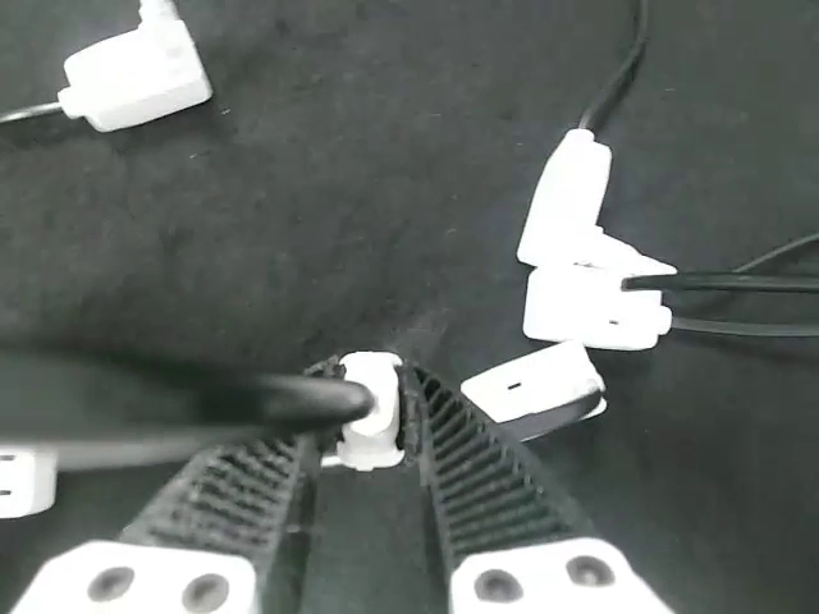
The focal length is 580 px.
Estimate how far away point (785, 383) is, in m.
0.245
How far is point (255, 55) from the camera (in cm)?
26.4
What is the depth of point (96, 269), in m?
0.245
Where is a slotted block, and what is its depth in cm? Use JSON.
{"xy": [530, 383], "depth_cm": 22.6}
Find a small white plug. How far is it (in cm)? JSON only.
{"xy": [371, 435], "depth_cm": 12.4}
